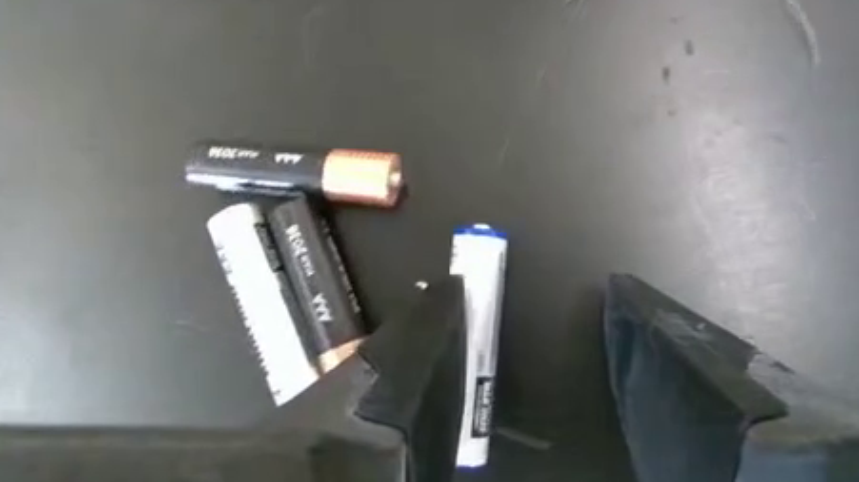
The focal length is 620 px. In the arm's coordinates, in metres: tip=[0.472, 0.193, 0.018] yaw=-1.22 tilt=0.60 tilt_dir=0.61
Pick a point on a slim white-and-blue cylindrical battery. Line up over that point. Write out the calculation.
Slim white-and-blue cylindrical battery: at (479, 336)
Going straight down, the gripper lands at: (533, 306)
Offset right in the picture ~ -0.010 m
Offset up in the picture ~ -0.006 m
Picture right, in the arm's axes = (cos(yaw), sin(yaw)) = (cos(-1.22), sin(-1.22)) = (0.344, -0.939)
Picture up, in the arm's axes = (-sin(yaw), cos(yaw)) = (0.939, 0.344)
Move = offset right * picture right + offset up * picture up = -0.010 * (0.344, -0.939) + (-0.006) * (0.939, 0.344) = (-0.009, 0.007) m
New position = tip + move = (0.472, 0.193) + (-0.009, 0.007) = (0.463, 0.200) m
Distance to move = sqrt((-0.009)**2 + 0.007**2) = 0.011 m
Lined up already (within 0.02 m)? 0.011 < 0.02, so yes
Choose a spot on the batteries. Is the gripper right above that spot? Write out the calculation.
Batteries: at (313, 263)
Going straight down, the gripper lands at: (533, 306)
Offset right in the picture ~ -0.039 m
Offset up in the picture ~ 0.007 m
Picture right, in the arm's axes = (cos(yaw), sin(yaw)) = (cos(-1.22), sin(-1.22)) = (0.344, -0.939)
Picture up, in the arm's axes = (-sin(yaw), cos(yaw)) = (0.939, 0.344)
Move = offset right * picture right + offset up * picture up = -0.039 * (0.344, -0.939) + 0.007 * (0.939, 0.344) = (-0.007, 0.039) m
New position = tip + move = (0.472, 0.193) + (-0.007, 0.039) = (0.465, 0.232) m
Distance to move = sqrt((-0.007)**2 + 0.039**2) = 0.040 m
Lined up (within 0.02 m)? 0.040 >= 0.02, so no
